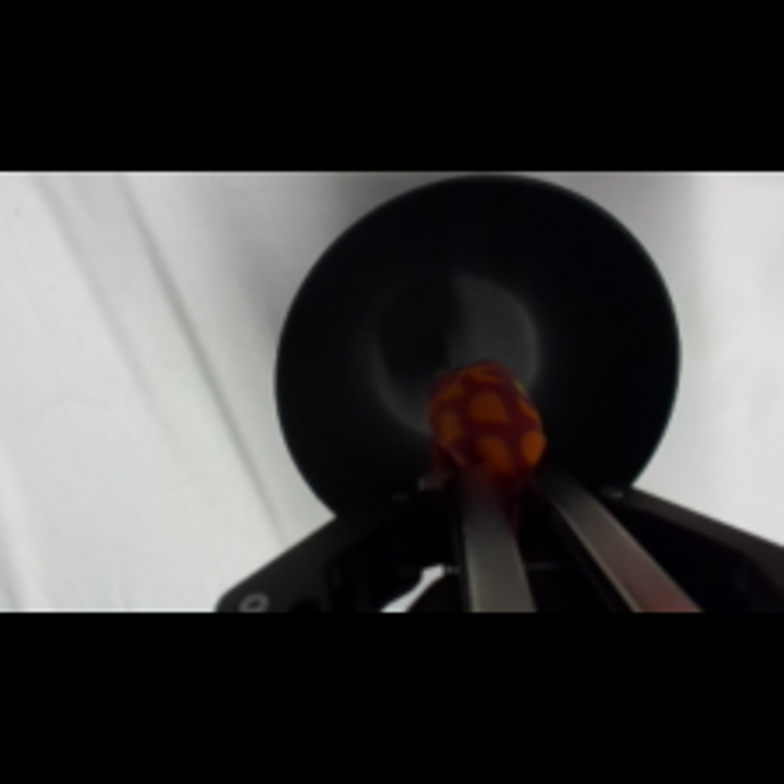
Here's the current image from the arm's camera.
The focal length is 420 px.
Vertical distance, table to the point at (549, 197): 6.0 centimeters
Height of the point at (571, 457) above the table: 3.5 centimeters
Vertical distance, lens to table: 24.1 centimeters
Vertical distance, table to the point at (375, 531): 15.7 centimeters
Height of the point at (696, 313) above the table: 0.0 centimeters
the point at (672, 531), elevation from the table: 16.0 centimeters
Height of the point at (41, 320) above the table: 0.0 centimeters
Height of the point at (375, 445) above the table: 1.7 centimeters
